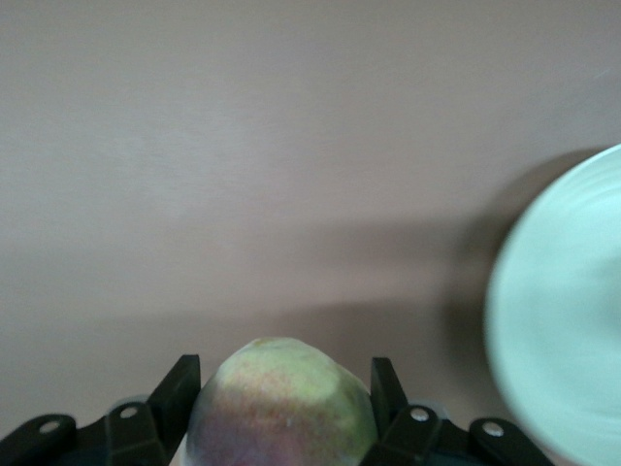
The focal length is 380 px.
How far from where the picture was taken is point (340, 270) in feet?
0.882

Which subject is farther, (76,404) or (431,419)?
(76,404)

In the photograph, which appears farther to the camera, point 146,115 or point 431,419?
point 146,115

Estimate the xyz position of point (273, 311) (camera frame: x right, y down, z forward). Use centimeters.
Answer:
(-2.9, 5.6, 27.4)

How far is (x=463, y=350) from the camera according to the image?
271 millimetres

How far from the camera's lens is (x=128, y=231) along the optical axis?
10.65 inches

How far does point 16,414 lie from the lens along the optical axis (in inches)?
11.30

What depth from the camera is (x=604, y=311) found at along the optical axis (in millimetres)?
258

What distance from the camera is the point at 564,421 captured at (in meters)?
0.259

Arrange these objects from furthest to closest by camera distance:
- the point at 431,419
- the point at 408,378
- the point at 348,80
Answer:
1. the point at 408,378
2. the point at 348,80
3. the point at 431,419

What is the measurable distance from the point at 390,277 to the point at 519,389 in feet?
0.374

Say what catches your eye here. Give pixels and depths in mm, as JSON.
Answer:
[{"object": "green plate", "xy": [558, 321], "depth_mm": 258}]

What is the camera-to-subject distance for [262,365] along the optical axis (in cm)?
14.6

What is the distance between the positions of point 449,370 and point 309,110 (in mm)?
212

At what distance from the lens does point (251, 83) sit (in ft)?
0.844

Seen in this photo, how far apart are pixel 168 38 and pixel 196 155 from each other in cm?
8.2

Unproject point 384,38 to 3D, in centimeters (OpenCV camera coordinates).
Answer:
(4.8, -13.2, 25.1)

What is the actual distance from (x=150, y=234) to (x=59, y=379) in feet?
0.440
